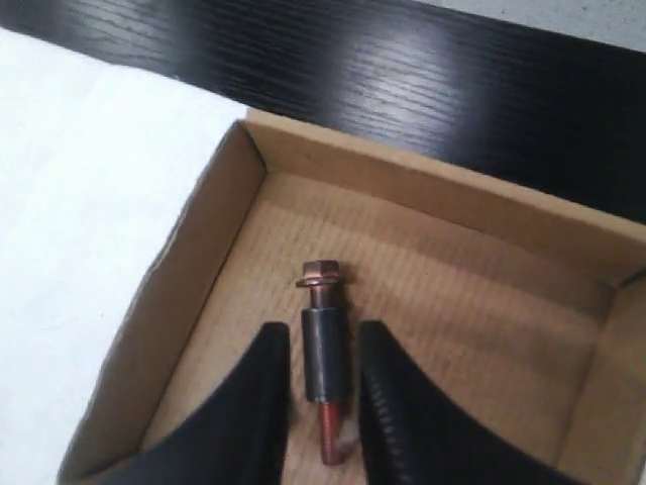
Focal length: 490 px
Input: Does the gap between the lens and the surface at (365, 443) exceed 70mm?
a. No
b. Yes
Output: b.
Input: What is the depth value of the surface at (423, 352)?
a. 199mm
b. 96mm
Output: a.
Input: Is the surface at (85, 235) more in the foreground than the surface at (537, 337)?
a. Yes
b. No
Output: b.
Input: Please tell me the depth of the surface at (235, 351) as seen from the camera.
a. 60mm
b. 113mm
c. 213mm
d. 402mm
Output: c.
Input: Could you estimate how far the surface at (604, 457) is from the camera?
a. 149mm
b. 74mm
Output: a.
Input: is the camera less than 300mm away from the surface at (593, 457)
a. Yes
b. No
Output: a.
